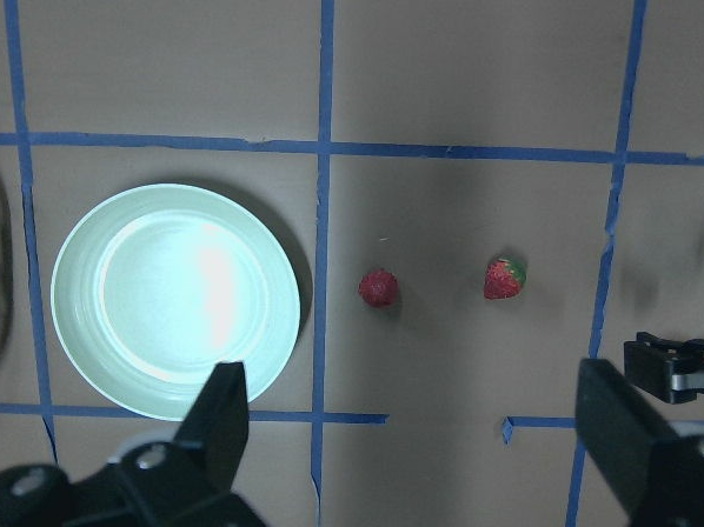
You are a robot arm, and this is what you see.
I want to know the distance between the gripper fingertips and the plate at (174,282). [inches] Roughly is fine. Don't use digits. -> thirteen inches
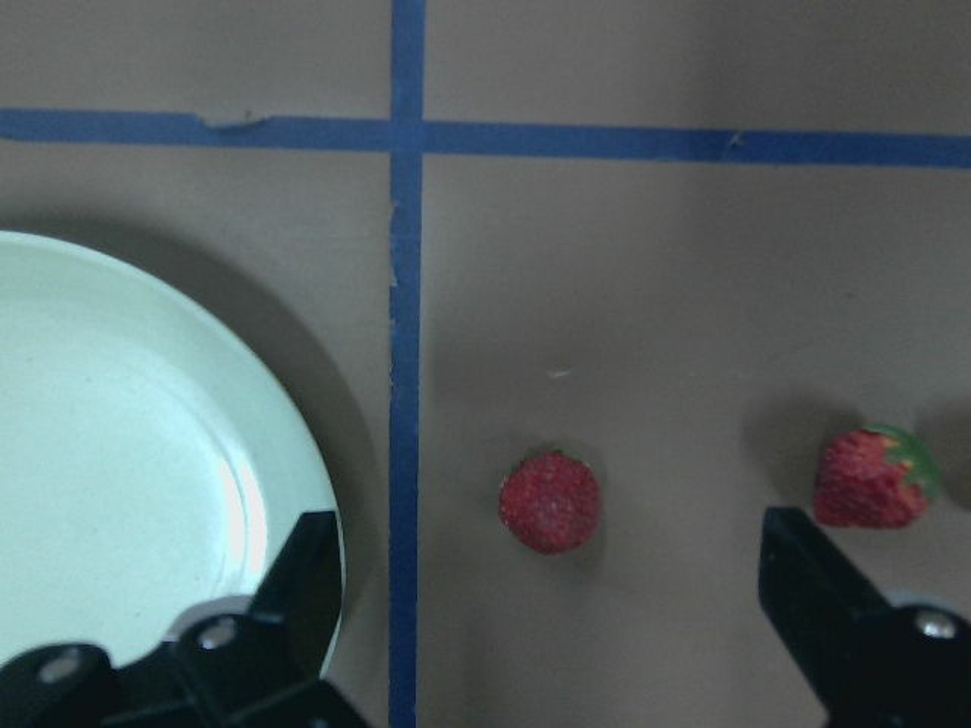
I want to know the distance between the gripper fingertips and the red strawberry at (551,493). [inches] Roughly is fine. Don't use digits. -> two inches
